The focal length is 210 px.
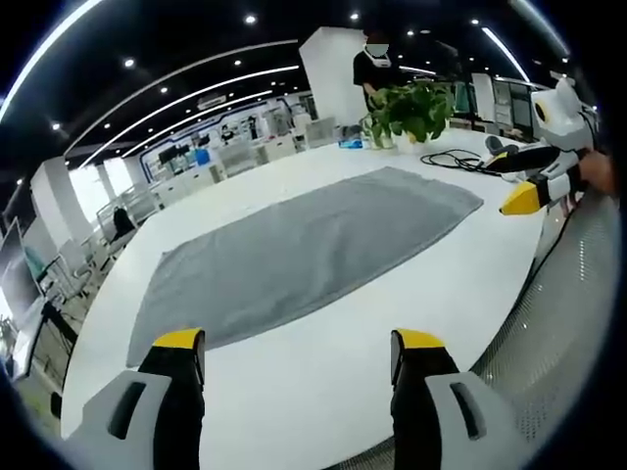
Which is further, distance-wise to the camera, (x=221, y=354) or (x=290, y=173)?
(x=290, y=173)

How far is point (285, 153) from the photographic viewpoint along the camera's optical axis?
273.7cm

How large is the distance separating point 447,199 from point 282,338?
406 millimetres

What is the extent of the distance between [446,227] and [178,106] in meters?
6.146

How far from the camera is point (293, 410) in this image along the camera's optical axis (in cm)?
13.4

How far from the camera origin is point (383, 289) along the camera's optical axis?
22.9 cm

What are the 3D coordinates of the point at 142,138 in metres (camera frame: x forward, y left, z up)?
(4.006, 4.743, 2.897)

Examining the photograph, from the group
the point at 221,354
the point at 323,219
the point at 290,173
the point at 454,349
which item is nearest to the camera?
the point at 454,349

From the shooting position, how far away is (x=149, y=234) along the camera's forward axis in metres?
0.670

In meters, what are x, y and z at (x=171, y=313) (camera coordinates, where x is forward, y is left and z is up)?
(0.269, 0.220, -0.121)

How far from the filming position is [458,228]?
277 millimetres

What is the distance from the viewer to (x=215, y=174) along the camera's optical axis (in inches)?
97.60

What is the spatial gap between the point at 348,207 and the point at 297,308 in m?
0.261

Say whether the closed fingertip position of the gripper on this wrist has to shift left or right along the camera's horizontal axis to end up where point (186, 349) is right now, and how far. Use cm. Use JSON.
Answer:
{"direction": "left", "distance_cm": 5.6}

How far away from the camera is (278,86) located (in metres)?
4.639

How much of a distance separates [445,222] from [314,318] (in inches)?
10.61

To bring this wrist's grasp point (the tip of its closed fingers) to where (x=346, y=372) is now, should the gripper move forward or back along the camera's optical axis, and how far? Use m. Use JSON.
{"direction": "forward", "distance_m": 0.034}

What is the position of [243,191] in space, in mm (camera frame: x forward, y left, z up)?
(738, 240, 179)

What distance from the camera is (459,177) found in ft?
1.429

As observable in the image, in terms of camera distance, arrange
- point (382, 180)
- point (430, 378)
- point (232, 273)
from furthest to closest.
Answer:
1. point (382, 180)
2. point (232, 273)
3. point (430, 378)

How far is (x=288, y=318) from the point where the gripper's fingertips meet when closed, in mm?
113

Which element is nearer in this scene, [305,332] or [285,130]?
[305,332]

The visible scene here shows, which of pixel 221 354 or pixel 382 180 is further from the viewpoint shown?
pixel 382 180

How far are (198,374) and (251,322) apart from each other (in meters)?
0.167

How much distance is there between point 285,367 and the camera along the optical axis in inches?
6.89

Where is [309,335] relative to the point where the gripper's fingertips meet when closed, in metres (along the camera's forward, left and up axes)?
(0.078, -0.004, -0.051)

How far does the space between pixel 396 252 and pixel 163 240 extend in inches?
25.97
